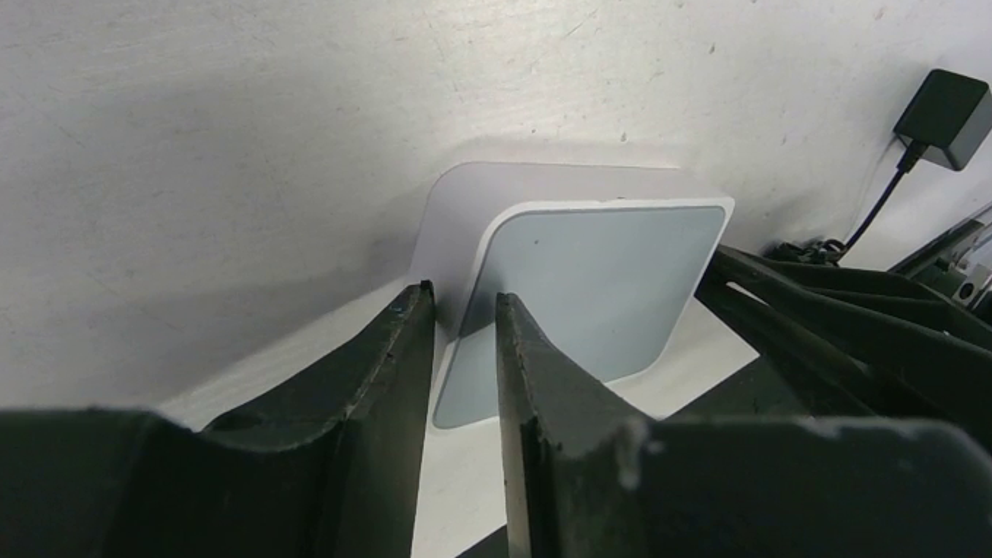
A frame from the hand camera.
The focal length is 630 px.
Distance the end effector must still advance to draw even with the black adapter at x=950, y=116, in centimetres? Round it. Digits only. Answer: 15
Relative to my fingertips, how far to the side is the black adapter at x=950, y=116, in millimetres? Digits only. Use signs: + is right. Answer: 222
